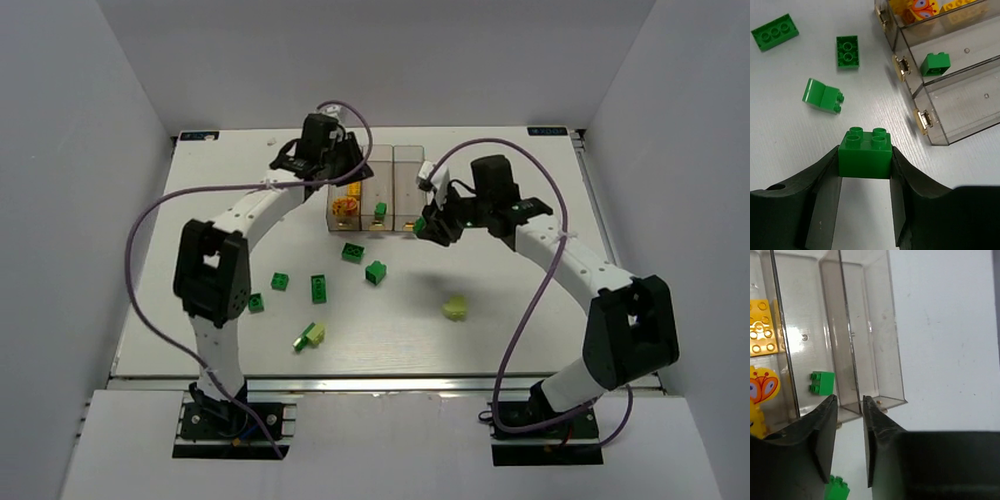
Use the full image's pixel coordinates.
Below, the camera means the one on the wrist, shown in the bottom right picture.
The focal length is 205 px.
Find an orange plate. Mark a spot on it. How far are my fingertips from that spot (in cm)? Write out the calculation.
Where the fingertips would meet: at (849, 400), depth ~ 14.9 cm
Orange plate: at (756, 328), depth ~ 23.4 cm
Ahead = object depth - fingertip depth = 23.4 - 14.9 = 8.5 cm
Right of the fingertips ~ -11.0 cm
Down from the fingertips ~ -7.3 cm
Straight-line distance = sqrt(ahead**2 + right**2 + down**2) = sqrt(8.5**2 + (-11.0)**2 + (-7.3)**2) = 15.7 cm
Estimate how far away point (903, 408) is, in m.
0.390
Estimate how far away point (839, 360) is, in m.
0.301
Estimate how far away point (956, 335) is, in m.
0.467
